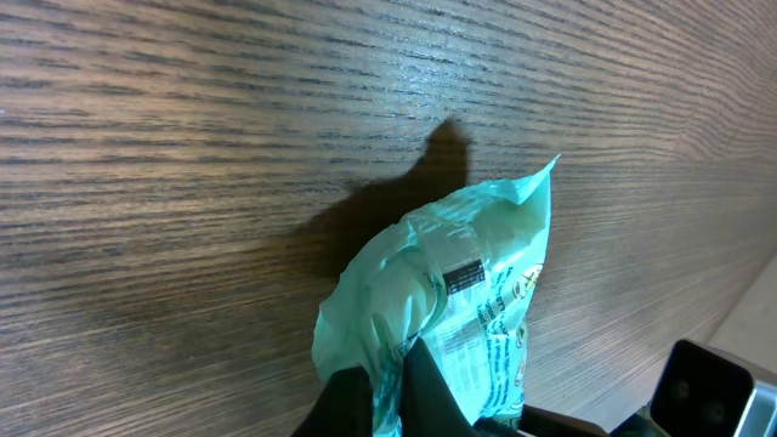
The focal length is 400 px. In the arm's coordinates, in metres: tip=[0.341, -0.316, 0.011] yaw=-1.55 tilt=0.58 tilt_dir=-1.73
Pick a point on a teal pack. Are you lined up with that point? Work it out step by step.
Teal pack: pixel (438, 281)
Going straight down, the gripper lands at: (341, 301)
Error right in the image ≈ 0.011 m
Error up in the image ≈ 0.021 m
Image right, in the arm's axes = (cos(yaw), sin(yaw)) = (cos(-1.55), sin(-1.55)) = (0.021, -1.000)
Image up, in the arm's axes = (-sin(yaw), cos(yaw)) = (1.000, 0.021)
Move = error right × image right + error up × image up = 0.011 × (0.021, -1.000) + 0.021 × (1.000, 0.021) = (0.021, -0.011) m
Goal = tip + move = (0.341, -0.316) + (0.021, -0.011) = (0.362, -0.327) m
Length of the move = √(0.021² + (-0.011)²) = 0.024 m
Lined up (within 0.02 m)? 0.024 ≥ 0.02, so no
